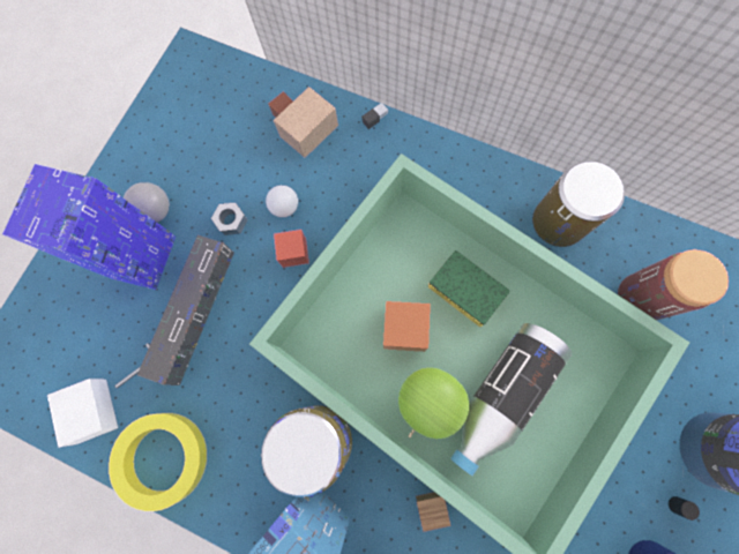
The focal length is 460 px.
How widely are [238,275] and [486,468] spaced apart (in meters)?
0.406

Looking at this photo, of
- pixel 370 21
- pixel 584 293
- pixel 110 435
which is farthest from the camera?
pixel 370 21

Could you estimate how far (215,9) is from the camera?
1.549 metres

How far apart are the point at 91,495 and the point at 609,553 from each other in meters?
1.220

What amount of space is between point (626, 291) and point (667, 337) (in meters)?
0.080

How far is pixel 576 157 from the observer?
889mm

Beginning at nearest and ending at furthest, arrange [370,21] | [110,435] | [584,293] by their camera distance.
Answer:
[584,293] → [110,435] → [370,21]

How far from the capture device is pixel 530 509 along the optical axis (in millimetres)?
553

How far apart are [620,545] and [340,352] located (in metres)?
0.401

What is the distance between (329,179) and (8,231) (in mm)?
377

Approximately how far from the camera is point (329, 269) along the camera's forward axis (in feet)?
1.918

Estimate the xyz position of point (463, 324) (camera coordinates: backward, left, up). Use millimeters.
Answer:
(-608, -123, -63)

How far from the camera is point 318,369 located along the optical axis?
0.601 m

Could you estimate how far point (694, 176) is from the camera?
0.798 m

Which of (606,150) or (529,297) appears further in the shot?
(606,150)

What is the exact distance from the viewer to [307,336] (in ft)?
2.007

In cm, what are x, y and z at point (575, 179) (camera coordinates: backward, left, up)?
(-53.6, -23.8, 11.3)

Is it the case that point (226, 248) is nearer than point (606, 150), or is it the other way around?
point (226, 248)

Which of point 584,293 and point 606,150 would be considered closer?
point 584,293

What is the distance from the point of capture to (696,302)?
1.607ft

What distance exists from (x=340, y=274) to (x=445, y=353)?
0.573 feet

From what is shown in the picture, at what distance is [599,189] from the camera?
0.532 meters

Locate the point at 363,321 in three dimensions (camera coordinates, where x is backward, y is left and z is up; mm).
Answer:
(-614, 8, -59)
